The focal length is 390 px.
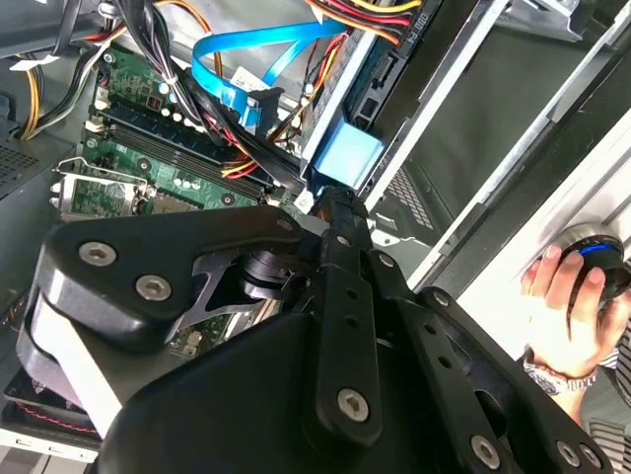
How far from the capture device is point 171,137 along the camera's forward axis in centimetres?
29.0

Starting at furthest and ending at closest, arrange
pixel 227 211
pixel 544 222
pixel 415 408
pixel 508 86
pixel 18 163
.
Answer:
pixel 544 222 → pixel 18 163 → pixel 508 86 → pixel 227 211 → pixel 415 408

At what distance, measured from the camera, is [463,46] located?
0.159 meters

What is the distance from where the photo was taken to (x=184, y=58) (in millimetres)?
297

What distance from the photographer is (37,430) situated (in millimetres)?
277

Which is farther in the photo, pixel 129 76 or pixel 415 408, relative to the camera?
pixel 129 76

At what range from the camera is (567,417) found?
0.090m

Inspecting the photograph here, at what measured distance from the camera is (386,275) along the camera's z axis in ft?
0.389

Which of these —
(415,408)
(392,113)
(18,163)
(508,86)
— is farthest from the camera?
(18,163)

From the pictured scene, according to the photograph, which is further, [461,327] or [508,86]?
[508,86]

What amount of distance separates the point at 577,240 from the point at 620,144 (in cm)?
9.4

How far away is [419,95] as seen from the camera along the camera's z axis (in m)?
0.171

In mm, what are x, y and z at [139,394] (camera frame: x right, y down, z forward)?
(-25, 23, 57)

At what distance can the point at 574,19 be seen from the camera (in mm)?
149

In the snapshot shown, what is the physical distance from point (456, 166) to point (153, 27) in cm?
19.8

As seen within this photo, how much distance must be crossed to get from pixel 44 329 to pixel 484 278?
427 mm

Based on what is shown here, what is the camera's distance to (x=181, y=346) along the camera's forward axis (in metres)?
0.406

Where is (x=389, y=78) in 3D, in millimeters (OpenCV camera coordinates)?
(33, -67, 167)

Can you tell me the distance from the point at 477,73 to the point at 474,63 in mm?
16

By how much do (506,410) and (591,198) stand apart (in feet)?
1.204

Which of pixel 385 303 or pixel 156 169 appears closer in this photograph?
pixel 385 303

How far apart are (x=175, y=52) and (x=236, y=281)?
0.254 metres

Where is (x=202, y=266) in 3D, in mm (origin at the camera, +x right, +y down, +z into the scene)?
(-25, 7, 90)
